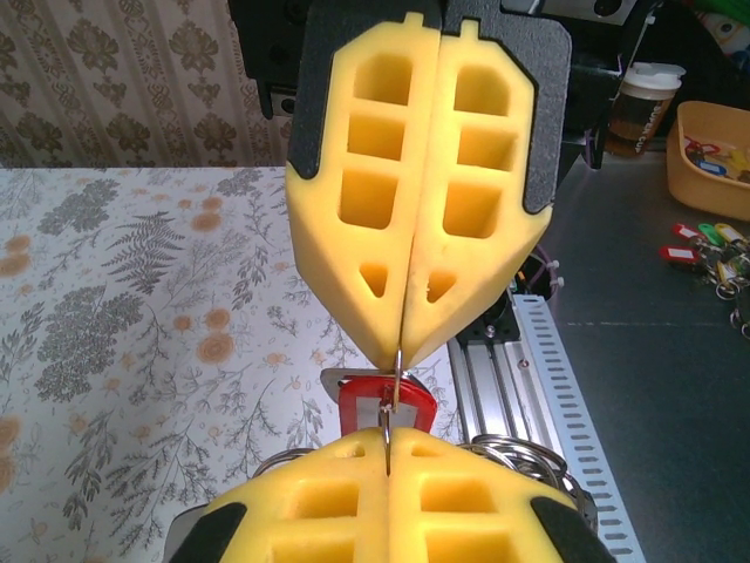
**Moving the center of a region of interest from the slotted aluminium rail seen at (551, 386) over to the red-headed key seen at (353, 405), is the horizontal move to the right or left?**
left

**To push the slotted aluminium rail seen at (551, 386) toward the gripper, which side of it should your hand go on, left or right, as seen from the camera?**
right

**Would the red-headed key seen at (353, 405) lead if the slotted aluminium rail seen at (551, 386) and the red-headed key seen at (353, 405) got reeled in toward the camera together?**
yes

